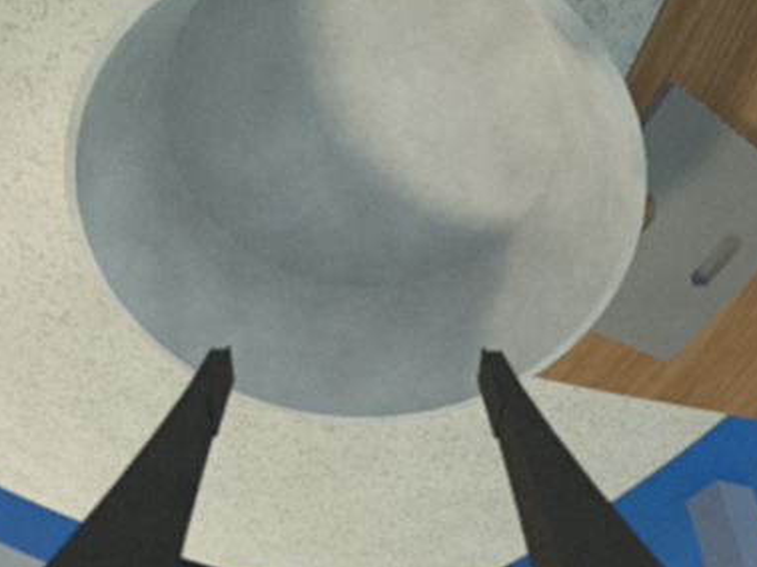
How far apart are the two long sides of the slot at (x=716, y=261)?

approx. 1.7 cm

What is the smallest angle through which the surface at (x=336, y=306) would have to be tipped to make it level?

approx. 89°

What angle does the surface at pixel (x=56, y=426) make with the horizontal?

approx. 0°

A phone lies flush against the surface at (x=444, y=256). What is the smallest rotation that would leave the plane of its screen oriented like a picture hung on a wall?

approx. 90°

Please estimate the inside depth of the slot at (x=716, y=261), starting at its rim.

approx. 0.7 cm

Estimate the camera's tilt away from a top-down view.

approx. 40°

